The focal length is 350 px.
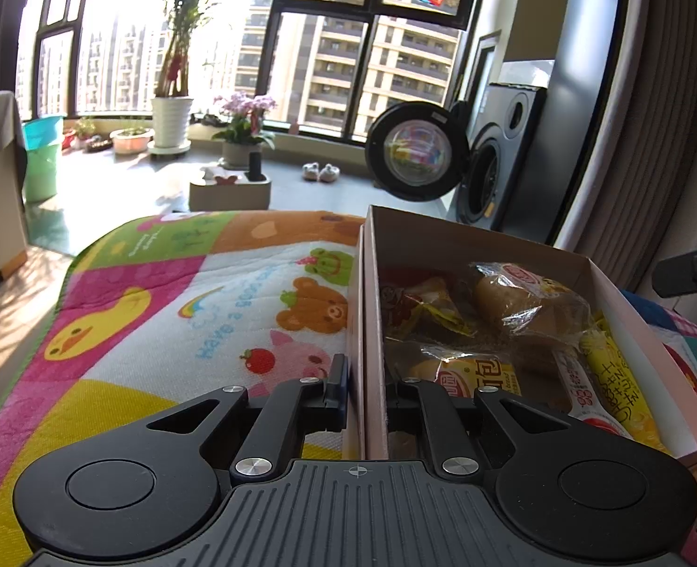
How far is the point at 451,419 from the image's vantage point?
76 millimetres

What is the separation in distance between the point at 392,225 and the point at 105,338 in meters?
0.24

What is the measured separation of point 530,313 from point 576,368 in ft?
0.17

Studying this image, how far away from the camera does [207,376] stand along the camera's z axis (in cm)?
17.0

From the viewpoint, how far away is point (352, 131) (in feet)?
7.74

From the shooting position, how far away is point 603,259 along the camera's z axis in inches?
28.18

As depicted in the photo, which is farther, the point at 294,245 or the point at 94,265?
the point at 94,265

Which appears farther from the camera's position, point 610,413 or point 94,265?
point 94,265

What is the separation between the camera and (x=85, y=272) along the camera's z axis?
35.5 centimetres

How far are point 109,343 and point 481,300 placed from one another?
261 millimetres

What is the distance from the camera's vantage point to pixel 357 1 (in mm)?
1814

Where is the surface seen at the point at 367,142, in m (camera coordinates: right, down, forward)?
(0.091, -0.681, 1.602)

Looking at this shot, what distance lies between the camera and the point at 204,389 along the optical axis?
162 millimetres

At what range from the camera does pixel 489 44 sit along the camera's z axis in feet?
5.13

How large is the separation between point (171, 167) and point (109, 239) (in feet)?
6.01

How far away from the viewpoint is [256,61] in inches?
81.95

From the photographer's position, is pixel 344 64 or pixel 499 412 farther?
pixel 344 64

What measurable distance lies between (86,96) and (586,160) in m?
3.69

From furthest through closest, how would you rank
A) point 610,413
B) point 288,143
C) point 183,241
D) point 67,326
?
1. point 288,143
2. point 183,241
3. point 67,326
4. point 610,413

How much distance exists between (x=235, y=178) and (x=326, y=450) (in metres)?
0.90

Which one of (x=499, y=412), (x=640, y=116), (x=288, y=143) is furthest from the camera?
(x=288, y=143)

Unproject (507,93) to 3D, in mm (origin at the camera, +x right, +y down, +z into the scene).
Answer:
(624, -748, 1138)

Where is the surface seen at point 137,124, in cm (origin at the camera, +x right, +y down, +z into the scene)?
(-173.1, -128.3, 227.0)
